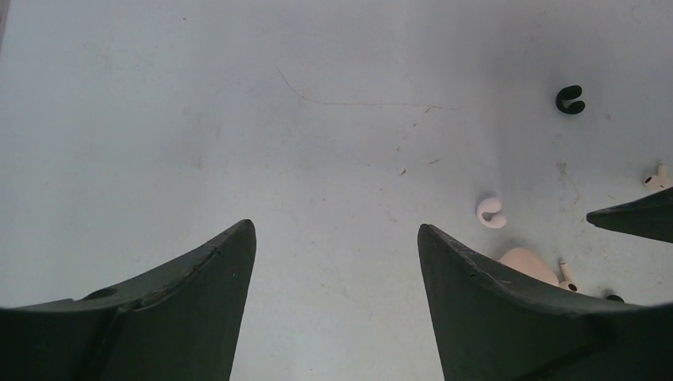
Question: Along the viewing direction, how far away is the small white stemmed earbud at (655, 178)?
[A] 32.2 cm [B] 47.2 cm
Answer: A

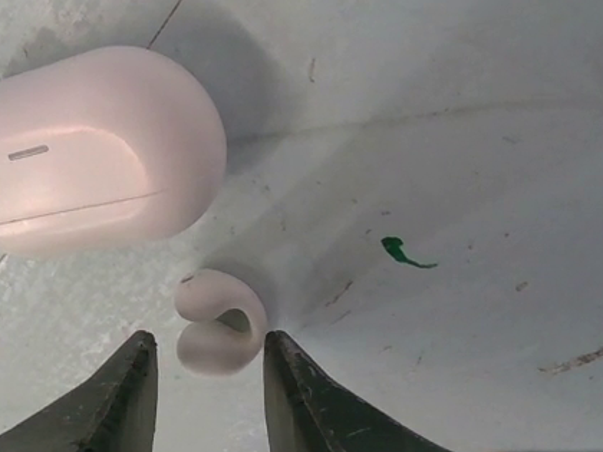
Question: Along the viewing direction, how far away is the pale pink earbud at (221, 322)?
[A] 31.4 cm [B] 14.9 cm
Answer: B

